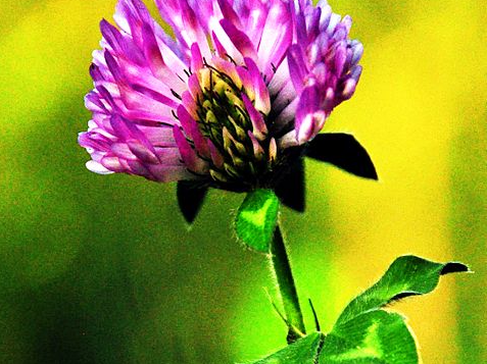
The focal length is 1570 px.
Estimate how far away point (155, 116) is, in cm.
15.7
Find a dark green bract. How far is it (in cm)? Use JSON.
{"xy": [257, 219], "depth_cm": 14.6}
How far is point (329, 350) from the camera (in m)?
0.143
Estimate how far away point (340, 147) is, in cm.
15.4
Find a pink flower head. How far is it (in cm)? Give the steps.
Position in the image: (215, 75)
Opposite edges: (79, 137), (350, 24)
Size in pixels = sqrt((350 - 79)^2 + (137 - 24)^2) = 294 px
Physical size ≈ 2.9 cm
Depth = focal length * physical size / size in pixels = 1570 * 2.9 / 294 = 15.5 cm
